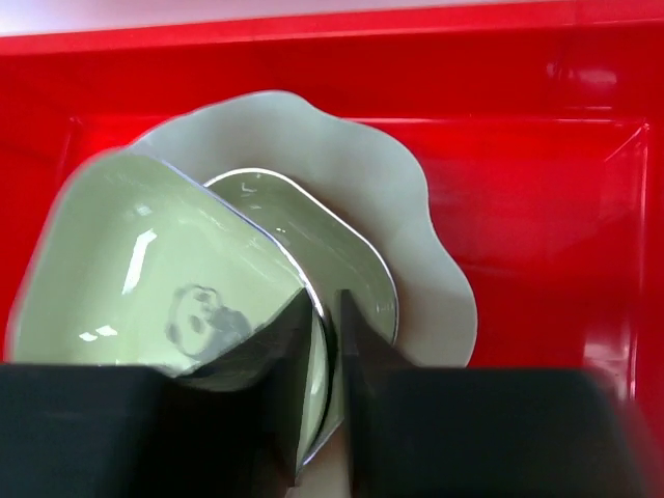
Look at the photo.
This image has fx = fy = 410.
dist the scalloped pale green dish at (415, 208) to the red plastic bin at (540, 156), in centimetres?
about 9.9 centimeters

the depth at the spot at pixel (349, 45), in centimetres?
about 19.0 centimeters

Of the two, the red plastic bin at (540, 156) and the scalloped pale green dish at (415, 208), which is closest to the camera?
the scalloped pale green dish

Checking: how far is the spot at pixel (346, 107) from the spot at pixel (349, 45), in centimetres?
about 5.5 centimeters

